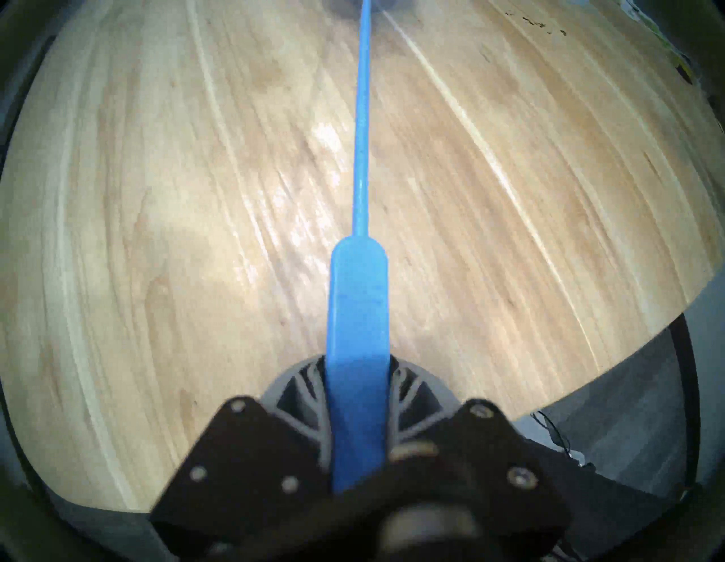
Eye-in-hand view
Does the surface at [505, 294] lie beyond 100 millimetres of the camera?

Yes

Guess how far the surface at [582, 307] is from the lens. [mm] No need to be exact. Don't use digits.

One hundred ninety-six millimetres

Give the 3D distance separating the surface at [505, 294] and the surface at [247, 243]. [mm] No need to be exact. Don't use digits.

One hundred eighty-eight millimetres

